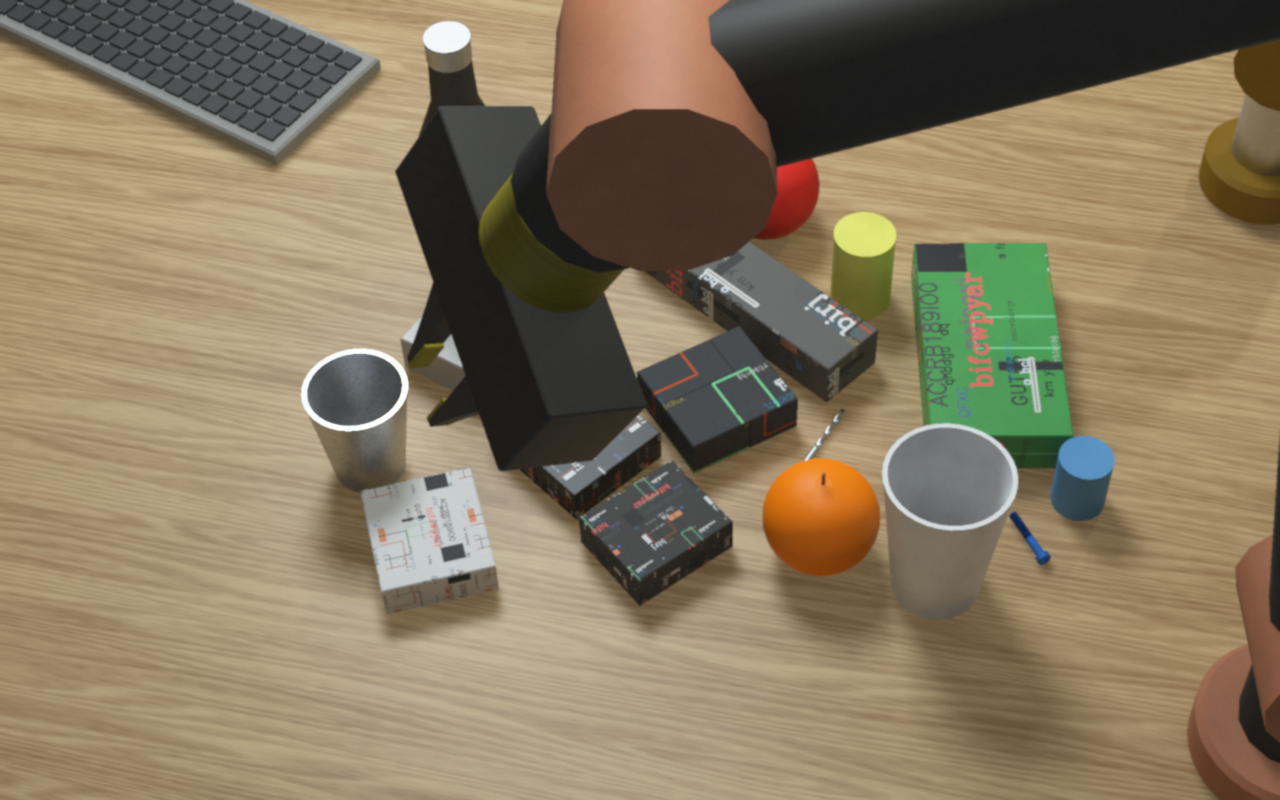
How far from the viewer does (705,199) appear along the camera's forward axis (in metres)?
0.800

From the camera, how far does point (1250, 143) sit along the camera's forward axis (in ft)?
4.923

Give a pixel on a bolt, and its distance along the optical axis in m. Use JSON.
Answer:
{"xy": [1030, 539], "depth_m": 1.346}

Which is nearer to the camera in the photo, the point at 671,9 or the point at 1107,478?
the point at 671,9

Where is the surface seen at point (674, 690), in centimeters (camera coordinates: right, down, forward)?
(2.1, 18.0, 128.9)

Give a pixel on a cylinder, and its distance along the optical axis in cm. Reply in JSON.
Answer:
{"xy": [1082, 478], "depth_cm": 132.9}

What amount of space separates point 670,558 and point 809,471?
4.08 inches

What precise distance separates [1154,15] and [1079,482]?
60.4 cm

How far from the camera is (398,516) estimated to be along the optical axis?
1.348 metres

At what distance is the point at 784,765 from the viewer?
1.253 m

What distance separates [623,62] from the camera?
2.573 ft

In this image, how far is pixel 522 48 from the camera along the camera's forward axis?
167.9 cm

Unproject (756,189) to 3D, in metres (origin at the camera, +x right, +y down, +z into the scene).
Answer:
(0.044, -0.080, 0.795)

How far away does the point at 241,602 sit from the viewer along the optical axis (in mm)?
1341

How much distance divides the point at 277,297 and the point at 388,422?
0.221 meters

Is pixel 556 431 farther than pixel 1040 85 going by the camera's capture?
Yes

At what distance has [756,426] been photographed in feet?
4.576

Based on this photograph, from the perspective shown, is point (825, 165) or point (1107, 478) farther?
point (825, 165)

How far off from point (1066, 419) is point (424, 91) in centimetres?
58.9
